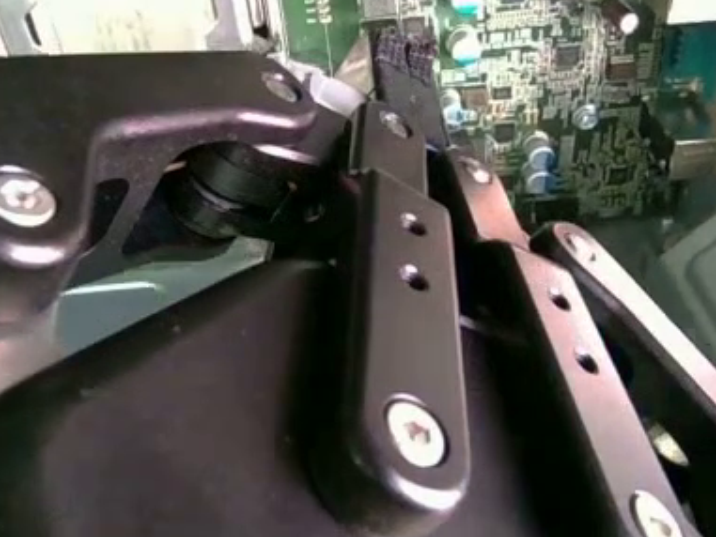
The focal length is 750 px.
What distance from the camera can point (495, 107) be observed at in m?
0.23

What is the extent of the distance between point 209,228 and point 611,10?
14.3cm

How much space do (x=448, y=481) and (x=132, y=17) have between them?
0.17 meters

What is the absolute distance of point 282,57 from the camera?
205mm

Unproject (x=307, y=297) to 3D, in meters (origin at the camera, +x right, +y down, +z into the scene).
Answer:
(-0.006, 0.003, 0.088)

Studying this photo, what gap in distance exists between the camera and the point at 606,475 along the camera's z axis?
7.7cm

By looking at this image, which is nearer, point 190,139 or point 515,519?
point 515,519

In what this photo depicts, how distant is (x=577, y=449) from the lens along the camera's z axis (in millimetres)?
80

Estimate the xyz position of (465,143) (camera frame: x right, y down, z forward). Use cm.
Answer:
(3.3, -3.9, 22.9)

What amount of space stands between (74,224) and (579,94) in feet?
0.60

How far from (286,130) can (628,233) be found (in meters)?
0.17

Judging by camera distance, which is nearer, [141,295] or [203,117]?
[203,117]

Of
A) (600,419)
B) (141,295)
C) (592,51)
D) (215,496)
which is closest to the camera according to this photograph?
(215,496)

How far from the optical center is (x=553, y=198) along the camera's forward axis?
9.77 inches

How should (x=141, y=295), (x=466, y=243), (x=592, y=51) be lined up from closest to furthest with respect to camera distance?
(x=466, y=243)
(x=592, y=51)
(x=141, y=295)

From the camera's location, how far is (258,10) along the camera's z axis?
19.7 cm

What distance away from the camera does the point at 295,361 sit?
8.0 cm

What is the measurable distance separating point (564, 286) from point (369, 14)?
0.12 meters

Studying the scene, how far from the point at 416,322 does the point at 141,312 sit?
181mm

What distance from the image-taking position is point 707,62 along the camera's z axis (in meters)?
0.21

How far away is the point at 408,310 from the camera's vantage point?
0.08 m

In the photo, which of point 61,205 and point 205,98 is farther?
point 205,98

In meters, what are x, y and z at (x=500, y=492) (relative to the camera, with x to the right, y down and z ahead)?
(0.015, 0.023, 0.079)
